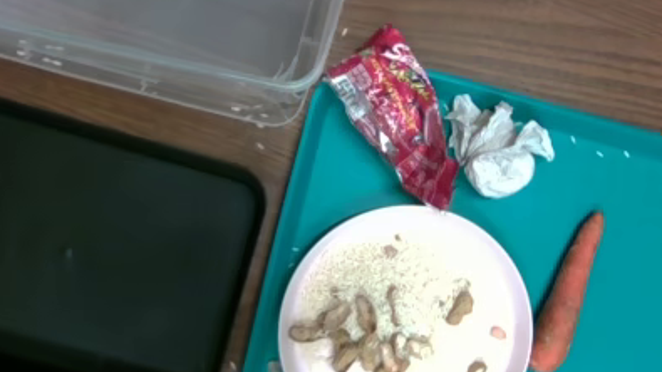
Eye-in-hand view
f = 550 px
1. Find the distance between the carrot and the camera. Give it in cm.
~39.7 cm
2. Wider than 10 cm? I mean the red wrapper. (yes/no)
No
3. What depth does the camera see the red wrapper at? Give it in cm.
~38.5 cm
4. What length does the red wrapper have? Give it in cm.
~12.2 cm
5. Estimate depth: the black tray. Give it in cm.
~39.4 cm
